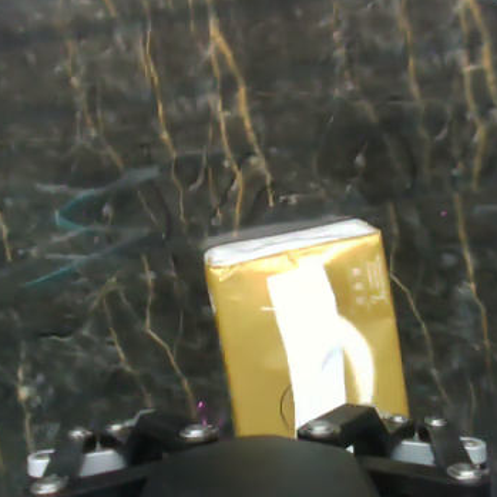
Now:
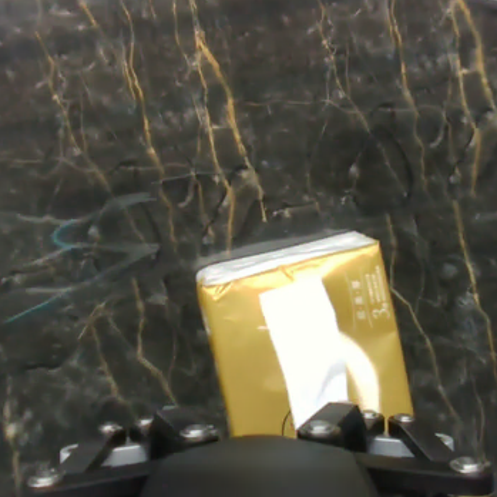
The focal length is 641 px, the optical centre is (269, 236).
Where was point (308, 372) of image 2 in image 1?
[309, 354]
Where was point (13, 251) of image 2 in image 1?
[30, 225]
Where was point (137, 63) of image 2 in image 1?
[153, 50]
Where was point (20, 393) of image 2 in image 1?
[33, 358]
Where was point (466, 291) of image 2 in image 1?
[463, 280]
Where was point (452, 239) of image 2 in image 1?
[452, 230]
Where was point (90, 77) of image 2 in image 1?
[107, 63]
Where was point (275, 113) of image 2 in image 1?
[284, 103]
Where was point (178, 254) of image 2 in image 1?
[187, 233]
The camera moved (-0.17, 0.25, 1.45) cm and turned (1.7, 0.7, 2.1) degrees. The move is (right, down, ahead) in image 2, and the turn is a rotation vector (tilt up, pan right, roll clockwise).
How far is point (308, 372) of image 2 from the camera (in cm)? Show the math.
Same point in image 1: (309, 354)
Lens distortion: small
Without the rotation = (309, 354) rotated by (-1.7, -0.7, -2.1) degrees = (306, 372)
Disparity in x = 306 − 308 = -2 px, too small to triangulate
Estimated depth ≈ 26.4 cm
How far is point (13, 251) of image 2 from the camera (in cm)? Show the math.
Same point in image 1: (30, 225)
Lens distortion: small
Without the rotation = (30, 225) rotated by (-1.7, -0.7, -2.1) degrees = (21, 253)
Disparity in x = 21 − 13 = 8 px, too small to triangulate
Estimated depth ≈ 33.8 cm
